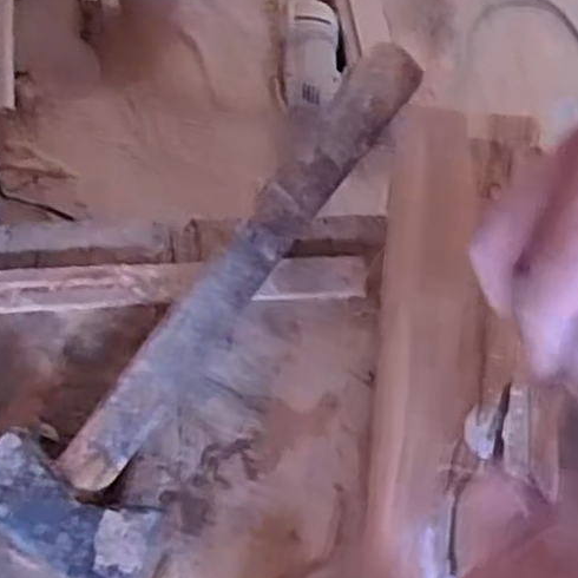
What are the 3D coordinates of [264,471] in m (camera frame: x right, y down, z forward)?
(-0.012, 0.094, 0.470)

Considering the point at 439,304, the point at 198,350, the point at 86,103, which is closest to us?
the point at 439,304

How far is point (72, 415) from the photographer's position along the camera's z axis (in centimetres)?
48.0

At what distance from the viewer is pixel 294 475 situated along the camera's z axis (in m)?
0.468

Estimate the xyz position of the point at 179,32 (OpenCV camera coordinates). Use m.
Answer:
(-0.157, -0.369, 1.281)

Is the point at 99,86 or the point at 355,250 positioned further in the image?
the point at 99,86

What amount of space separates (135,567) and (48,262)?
0.548ft

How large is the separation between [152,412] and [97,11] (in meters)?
0.954

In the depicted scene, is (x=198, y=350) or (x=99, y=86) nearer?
(x=198, y=350)

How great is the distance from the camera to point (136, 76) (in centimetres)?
127.1

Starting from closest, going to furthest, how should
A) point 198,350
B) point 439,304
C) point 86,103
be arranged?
point 439,304
point 198,350
point 86,103

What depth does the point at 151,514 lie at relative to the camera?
0.440 metres

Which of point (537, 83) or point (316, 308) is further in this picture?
point (537, 83)

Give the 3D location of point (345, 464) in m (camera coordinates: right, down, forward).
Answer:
(0.029, 0.090, 0.468)

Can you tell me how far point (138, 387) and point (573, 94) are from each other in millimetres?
1004

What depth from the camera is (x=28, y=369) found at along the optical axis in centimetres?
48.4

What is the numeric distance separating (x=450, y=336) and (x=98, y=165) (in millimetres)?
911

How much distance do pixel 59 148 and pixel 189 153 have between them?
178mm

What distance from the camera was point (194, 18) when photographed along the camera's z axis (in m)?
1.286

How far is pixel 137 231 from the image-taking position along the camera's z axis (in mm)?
502

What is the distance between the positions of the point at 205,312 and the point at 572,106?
95.6cm

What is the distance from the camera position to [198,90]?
1277 millimetres

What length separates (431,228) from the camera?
420 millimetres
